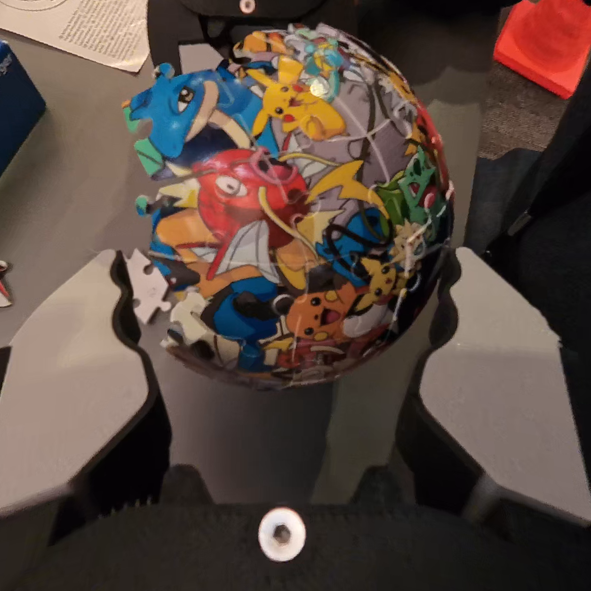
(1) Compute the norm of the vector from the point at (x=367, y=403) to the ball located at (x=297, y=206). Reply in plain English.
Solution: 15.3 centimetres
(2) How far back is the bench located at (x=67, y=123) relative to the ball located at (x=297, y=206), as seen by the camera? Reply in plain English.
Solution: 13.1 centimetres, approximately.
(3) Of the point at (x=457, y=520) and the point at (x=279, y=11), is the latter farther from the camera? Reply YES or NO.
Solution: YES
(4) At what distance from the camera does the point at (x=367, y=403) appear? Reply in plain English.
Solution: Maybe 21.4 centimetres.
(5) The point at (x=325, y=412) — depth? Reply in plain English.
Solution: That's 20.9 centimetres.
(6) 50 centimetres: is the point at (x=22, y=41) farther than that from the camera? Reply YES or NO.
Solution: NO
